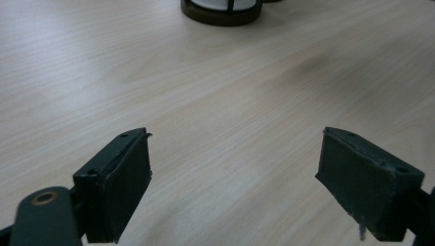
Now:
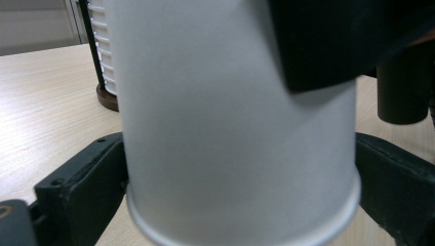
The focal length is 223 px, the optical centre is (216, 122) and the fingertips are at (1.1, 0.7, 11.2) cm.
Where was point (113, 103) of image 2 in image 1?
[201, 13]
